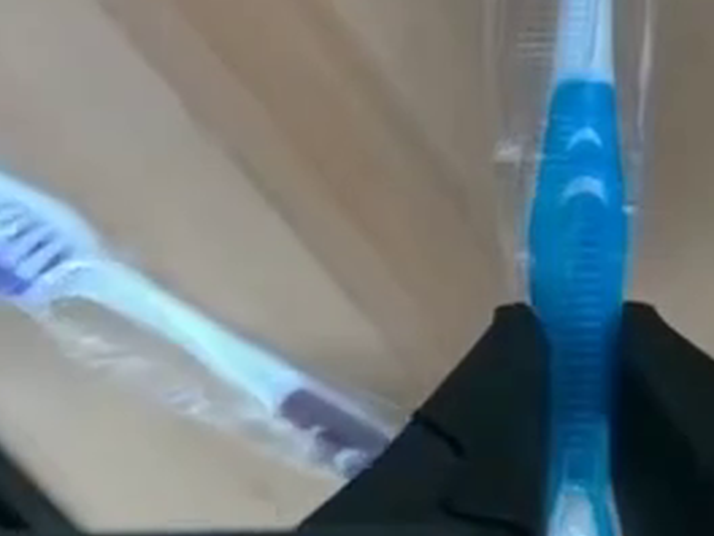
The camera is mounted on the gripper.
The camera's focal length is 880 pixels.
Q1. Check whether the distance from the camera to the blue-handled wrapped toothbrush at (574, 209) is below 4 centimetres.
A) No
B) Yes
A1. A

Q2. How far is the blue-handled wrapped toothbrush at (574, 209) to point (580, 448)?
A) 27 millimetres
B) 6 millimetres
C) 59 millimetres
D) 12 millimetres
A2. A

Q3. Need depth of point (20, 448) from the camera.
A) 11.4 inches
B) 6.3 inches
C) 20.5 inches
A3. B

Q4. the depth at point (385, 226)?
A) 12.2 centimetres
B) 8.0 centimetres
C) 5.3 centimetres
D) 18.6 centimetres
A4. A

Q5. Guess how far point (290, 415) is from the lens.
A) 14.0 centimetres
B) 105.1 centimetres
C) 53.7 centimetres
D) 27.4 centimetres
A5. A

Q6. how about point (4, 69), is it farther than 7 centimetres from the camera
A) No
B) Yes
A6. B

